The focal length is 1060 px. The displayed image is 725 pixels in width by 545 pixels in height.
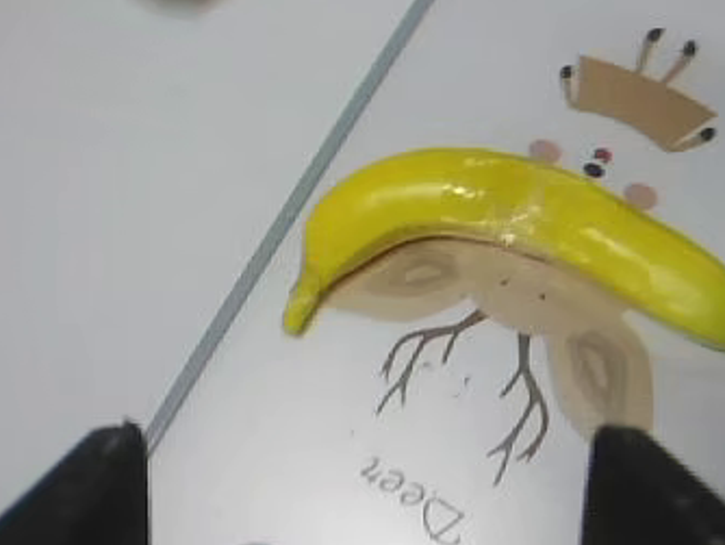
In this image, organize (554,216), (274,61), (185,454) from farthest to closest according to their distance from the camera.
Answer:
1. (274,61)
2. (185,454)
3. (554,216)

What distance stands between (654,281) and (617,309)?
31 millimetres

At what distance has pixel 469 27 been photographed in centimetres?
45.6

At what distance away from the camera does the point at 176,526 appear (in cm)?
43.6

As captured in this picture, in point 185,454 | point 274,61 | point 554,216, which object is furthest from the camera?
point 274,61

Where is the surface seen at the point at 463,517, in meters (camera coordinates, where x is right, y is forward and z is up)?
(0.038, 0.408, -0.092)

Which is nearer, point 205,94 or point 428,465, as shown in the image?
point 428,465

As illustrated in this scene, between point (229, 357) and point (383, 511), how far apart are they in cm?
9.0

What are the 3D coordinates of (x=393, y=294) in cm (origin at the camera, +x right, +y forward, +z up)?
(1.3, 43.5, -0.9)

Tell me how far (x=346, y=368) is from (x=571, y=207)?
0.111 metres

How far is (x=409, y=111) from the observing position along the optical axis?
0.454 m

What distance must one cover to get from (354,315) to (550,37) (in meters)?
0.143

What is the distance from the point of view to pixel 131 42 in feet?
1.639

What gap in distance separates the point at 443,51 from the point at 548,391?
0.500 feet

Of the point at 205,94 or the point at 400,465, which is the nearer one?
the point at 400,465

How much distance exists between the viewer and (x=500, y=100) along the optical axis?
0.445 m

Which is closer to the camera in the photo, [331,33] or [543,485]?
[543,485]

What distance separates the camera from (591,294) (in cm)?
41.5

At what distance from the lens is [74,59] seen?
1.657ft

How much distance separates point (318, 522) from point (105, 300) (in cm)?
13.8

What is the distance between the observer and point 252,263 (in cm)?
45.2

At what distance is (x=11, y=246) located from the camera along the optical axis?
1.607 ft

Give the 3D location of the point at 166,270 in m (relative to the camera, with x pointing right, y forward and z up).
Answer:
(-0.087, 0.467, 0.001)
